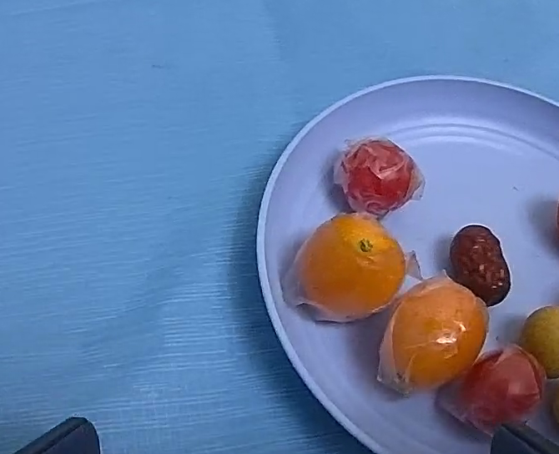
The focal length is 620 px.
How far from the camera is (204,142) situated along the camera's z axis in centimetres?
29.4

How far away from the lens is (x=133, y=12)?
347mm

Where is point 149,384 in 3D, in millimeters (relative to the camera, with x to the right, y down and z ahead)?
(-48, 57, 220)

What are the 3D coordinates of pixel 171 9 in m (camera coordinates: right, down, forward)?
(-0.064, -0.129, 0.350)

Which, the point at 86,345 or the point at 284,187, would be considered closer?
the point at 86,345

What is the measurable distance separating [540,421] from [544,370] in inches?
0.94

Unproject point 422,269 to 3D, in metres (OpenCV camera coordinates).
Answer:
(0.060, 0.018, 0.255)

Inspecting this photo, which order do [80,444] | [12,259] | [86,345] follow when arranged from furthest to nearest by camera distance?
[12,259], [86,345], [80,444]

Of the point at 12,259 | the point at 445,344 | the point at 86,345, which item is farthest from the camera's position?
the point at 12,259

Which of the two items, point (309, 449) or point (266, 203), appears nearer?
point (309, 449)

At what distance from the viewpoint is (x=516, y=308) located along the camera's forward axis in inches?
9.68

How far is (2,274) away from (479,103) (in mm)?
234

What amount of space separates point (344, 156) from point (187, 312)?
0.301 feet

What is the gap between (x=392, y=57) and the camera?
338 mm

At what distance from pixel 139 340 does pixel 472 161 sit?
0.571ft

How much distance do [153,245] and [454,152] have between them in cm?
14.7

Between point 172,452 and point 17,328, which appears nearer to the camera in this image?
point 172,452

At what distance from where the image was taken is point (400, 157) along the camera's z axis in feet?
0.835

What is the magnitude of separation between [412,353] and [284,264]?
62mm

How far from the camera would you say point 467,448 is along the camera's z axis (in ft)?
0.679

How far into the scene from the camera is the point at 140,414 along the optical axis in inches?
8.37

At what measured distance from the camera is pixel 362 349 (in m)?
0.228

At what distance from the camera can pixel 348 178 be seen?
0.840ft
